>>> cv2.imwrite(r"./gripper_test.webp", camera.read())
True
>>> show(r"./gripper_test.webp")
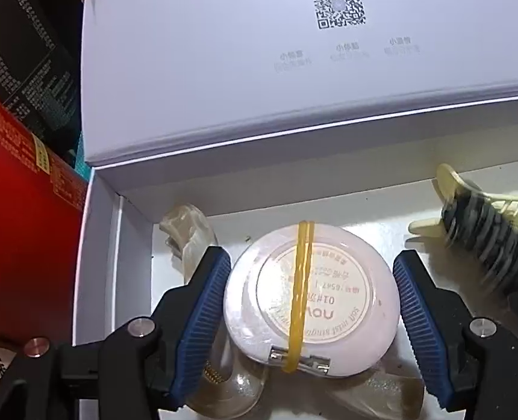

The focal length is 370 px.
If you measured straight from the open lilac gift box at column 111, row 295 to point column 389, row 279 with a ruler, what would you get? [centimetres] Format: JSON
{"estimate_cm": 10.5}
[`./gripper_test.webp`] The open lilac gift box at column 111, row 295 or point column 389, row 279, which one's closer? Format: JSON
{"estimate": "point column 389, row 279"}
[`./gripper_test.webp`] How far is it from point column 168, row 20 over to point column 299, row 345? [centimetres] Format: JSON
{"estimate_cm": 12.7}
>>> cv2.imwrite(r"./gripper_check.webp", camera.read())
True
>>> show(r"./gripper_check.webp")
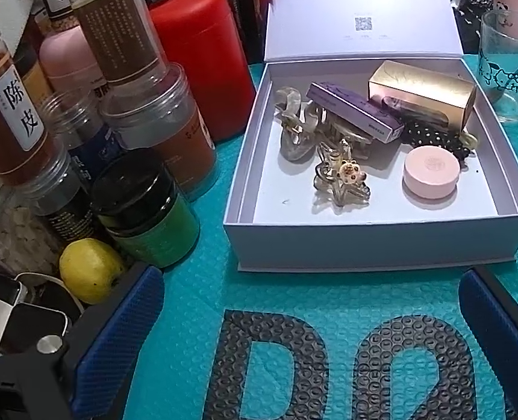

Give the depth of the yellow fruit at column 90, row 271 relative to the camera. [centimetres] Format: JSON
{"estimate_cm": 26.8}
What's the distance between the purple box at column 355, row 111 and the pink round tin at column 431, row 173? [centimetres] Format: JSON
{"estimate_cm": 8.6}
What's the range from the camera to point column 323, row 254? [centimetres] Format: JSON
{"estimate_cm": 25.8}
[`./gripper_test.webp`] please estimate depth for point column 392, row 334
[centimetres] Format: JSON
{"estimate_cm": 10.4}
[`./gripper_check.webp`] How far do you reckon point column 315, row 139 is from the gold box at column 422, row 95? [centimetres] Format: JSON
{"estimate_cm": 11.4}
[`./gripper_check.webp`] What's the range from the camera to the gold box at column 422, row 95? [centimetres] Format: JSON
{"estimate_cm": 29.9}
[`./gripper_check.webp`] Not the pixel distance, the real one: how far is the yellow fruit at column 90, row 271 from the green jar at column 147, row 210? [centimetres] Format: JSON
{"estimate_cm": 7.0}
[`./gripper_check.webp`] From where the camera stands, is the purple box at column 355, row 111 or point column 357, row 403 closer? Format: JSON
{"estimate": "point column 357, row 403"}
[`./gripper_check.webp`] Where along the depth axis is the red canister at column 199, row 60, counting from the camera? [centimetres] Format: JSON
{"estimate_cm": 32.5}
